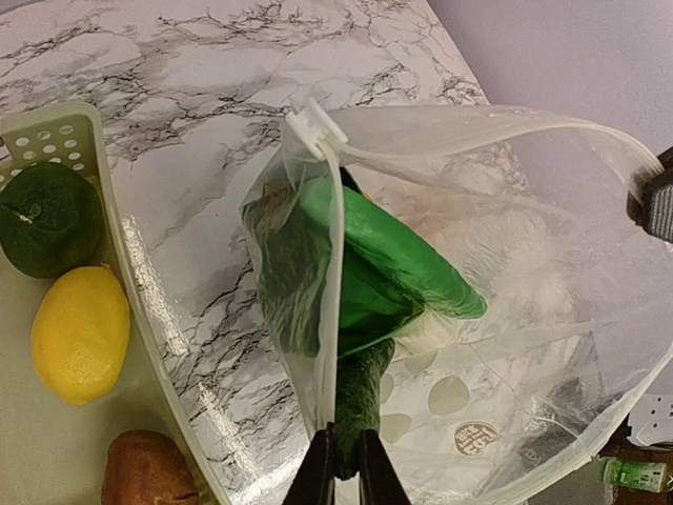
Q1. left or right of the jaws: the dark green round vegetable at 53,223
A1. left

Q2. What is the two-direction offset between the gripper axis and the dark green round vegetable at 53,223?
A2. left: 0.169 meters; up: 0.040 meters

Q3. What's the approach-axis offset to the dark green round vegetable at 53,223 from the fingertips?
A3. approximately 0.089 meters

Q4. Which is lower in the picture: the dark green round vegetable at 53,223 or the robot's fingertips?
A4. the robot's fingertips

